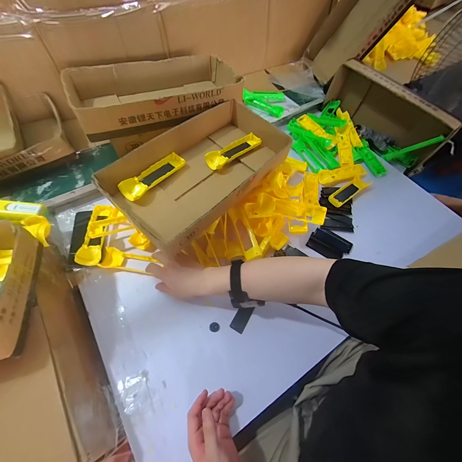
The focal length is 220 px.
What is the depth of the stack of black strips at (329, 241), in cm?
60.5
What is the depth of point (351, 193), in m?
0.678
